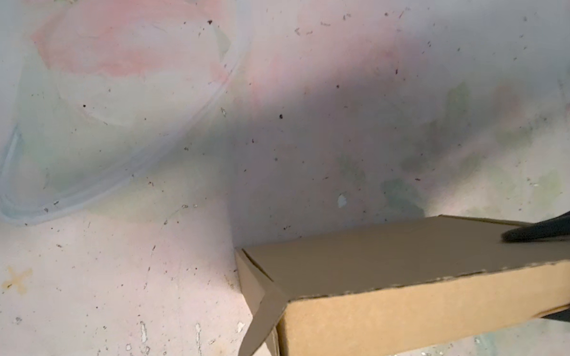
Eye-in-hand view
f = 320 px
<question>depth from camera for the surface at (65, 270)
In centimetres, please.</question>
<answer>24.2</answer>
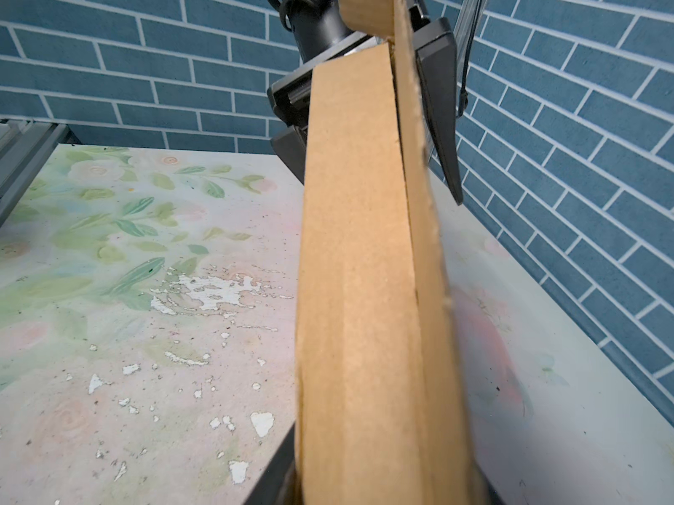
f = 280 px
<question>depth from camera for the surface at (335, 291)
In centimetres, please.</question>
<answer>8.3</answer>
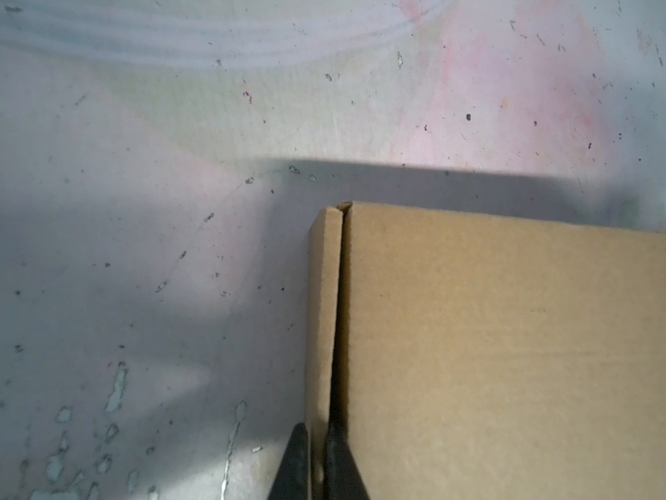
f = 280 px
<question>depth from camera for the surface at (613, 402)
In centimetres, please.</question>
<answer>12.6</answer>
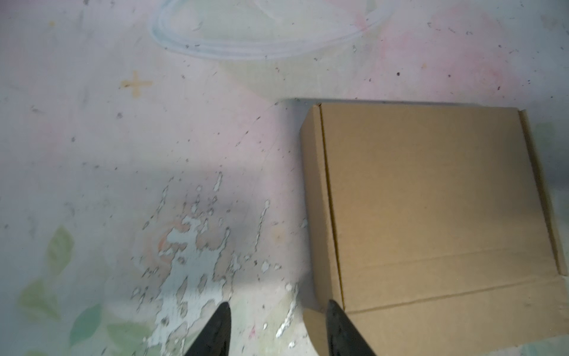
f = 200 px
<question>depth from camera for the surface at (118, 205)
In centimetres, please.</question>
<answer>15.8</answer>
